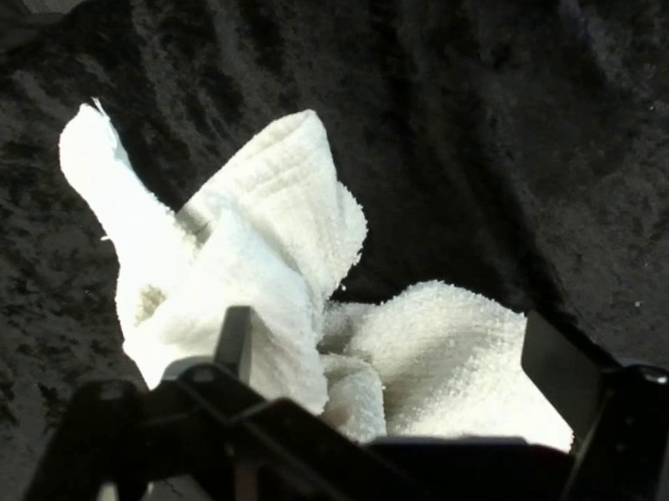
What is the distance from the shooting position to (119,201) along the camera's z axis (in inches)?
7.58

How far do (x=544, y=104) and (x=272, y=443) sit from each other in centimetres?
19.1

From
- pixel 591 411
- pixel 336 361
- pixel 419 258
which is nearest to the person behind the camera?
pixel 591 411

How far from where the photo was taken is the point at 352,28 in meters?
0.212

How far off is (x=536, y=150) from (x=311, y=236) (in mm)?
107

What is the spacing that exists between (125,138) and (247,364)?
0.442ft

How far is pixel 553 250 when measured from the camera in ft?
0.773

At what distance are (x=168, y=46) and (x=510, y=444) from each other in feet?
0.636

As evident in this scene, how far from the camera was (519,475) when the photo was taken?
0.090 meters

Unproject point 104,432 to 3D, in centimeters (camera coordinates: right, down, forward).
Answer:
(-4.2, 3.4, 9.1)

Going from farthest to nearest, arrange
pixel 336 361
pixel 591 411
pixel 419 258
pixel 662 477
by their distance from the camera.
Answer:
pixel 419 258, pixel 336 361, pixel 591 411, pixel 662 477

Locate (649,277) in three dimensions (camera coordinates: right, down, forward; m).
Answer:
(0.138, 0.012, 0.238)

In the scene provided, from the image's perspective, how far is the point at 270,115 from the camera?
21.8 cm

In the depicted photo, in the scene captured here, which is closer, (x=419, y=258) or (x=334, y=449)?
(x=334, y=449)

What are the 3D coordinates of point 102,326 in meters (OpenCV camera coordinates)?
(-0.113, 0.037, 0.240)

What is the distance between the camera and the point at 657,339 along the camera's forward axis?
0.804 ft

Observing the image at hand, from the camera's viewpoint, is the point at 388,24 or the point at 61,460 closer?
the point at 61,460

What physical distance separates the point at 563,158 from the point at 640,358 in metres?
0.101

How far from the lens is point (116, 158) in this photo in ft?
0.665

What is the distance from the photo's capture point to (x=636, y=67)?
0.218m

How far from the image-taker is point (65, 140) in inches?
8.12

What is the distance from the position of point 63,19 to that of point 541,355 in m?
0.221

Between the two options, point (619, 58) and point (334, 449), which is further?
point (619, 58)
